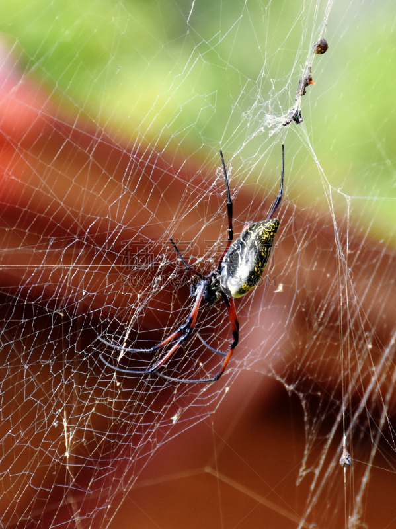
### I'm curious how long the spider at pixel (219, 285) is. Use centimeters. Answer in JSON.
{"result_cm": 6.9}

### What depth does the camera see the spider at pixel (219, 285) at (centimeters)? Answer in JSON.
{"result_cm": 13.6}

